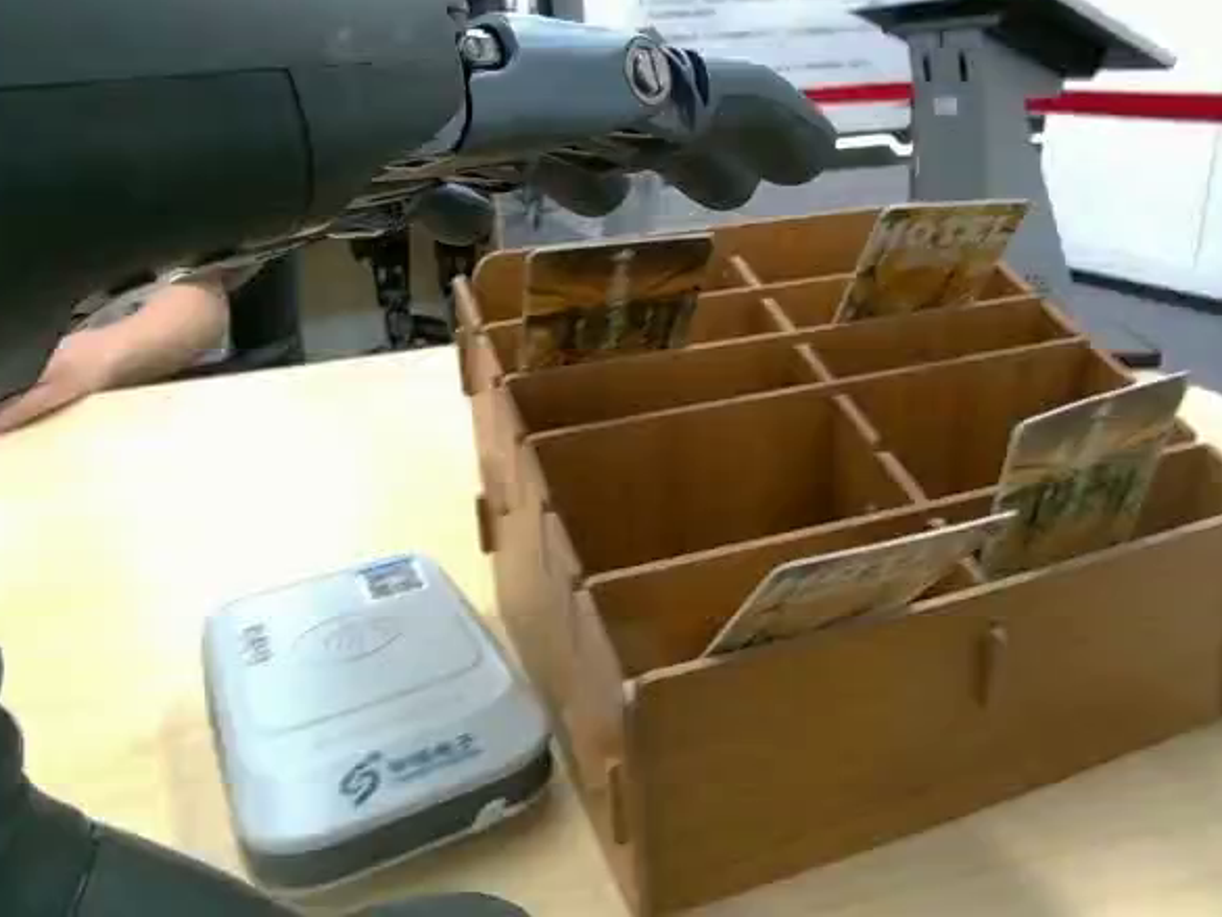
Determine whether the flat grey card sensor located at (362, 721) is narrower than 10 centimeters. yes
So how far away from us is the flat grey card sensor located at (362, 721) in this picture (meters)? Roughly 0.248 meters from the viewpoint.
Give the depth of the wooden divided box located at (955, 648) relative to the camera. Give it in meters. Looks like 0.219 meters.
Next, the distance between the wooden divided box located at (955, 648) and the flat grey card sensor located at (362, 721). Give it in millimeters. The distance is about 159 millimeters.
